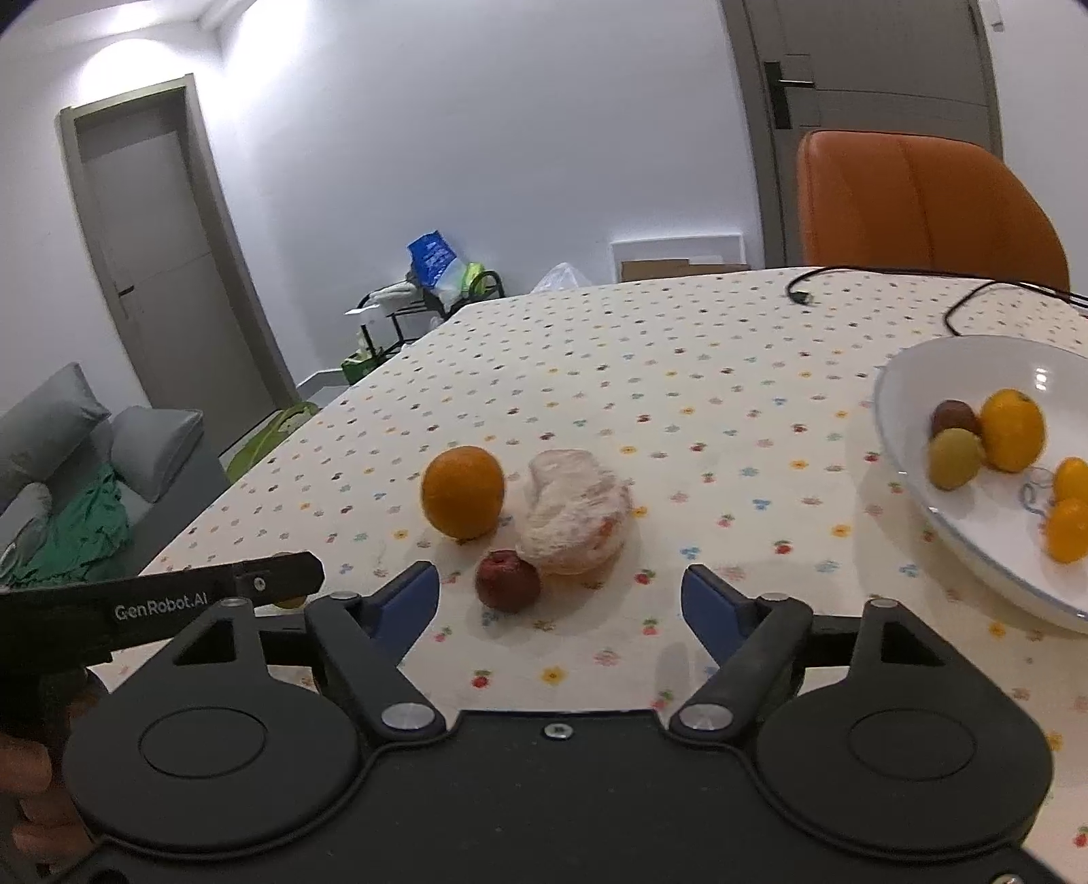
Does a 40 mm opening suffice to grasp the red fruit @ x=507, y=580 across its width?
yes
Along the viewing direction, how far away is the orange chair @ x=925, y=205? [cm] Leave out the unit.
50.4
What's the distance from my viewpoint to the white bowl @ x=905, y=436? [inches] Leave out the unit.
7.3
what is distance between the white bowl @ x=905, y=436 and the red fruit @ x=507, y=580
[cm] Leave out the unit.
18.1
